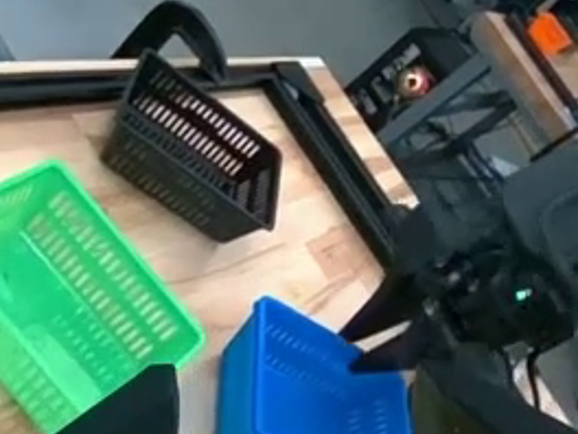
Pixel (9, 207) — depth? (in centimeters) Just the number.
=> 43.2
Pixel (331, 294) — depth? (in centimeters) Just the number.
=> 70.0
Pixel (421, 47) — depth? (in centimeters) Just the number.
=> 294.7
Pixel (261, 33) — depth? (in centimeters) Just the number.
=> 304.1
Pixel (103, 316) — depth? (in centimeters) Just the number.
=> 46.4
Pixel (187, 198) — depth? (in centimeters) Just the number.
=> 58.1
